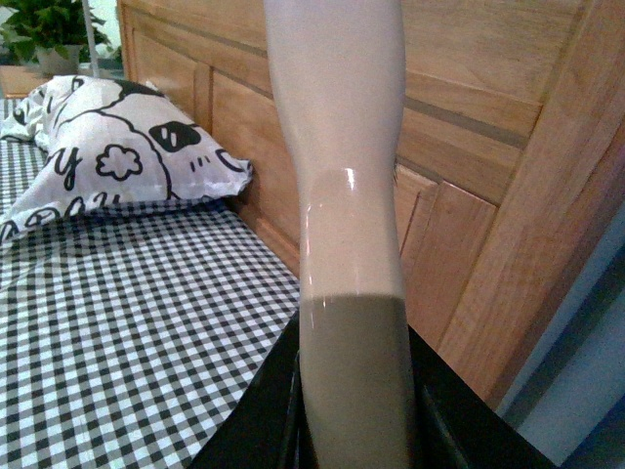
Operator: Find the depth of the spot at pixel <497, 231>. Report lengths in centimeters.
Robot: about 35 cm
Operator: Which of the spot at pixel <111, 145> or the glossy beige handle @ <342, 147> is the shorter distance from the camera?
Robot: the glossy beige handle @ <342, 147>
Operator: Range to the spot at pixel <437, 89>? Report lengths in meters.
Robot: about 0.37 m
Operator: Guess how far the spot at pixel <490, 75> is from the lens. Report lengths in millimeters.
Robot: about 329 mm
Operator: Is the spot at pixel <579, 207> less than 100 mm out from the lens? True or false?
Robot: false
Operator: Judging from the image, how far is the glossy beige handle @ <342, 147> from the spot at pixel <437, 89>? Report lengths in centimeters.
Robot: about 32 cm
